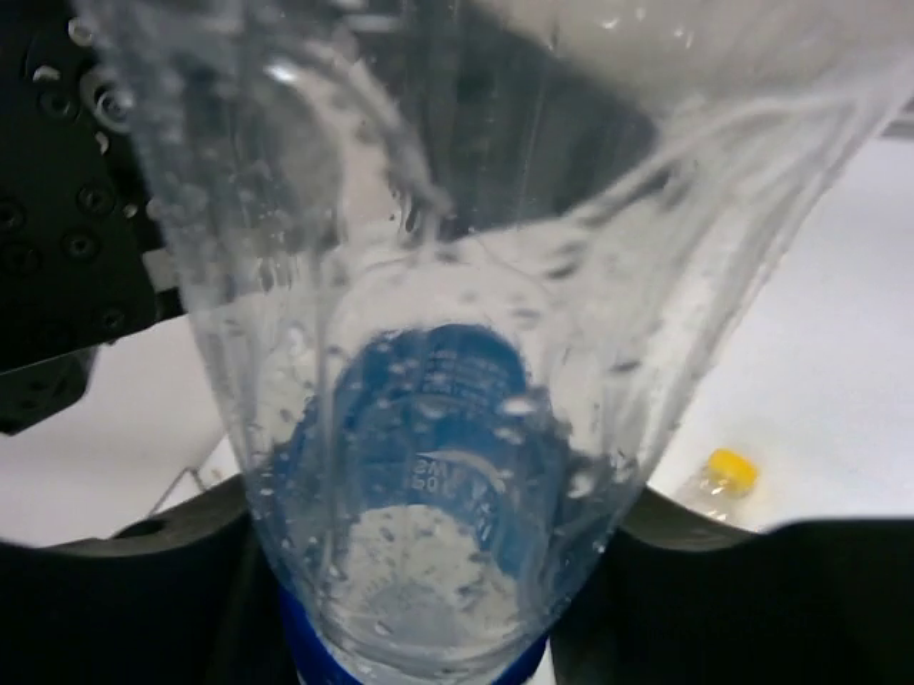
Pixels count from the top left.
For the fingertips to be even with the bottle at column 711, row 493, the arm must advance 0.093 metres.
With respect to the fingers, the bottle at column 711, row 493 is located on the right.
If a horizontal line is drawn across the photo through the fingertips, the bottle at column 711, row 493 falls below it.
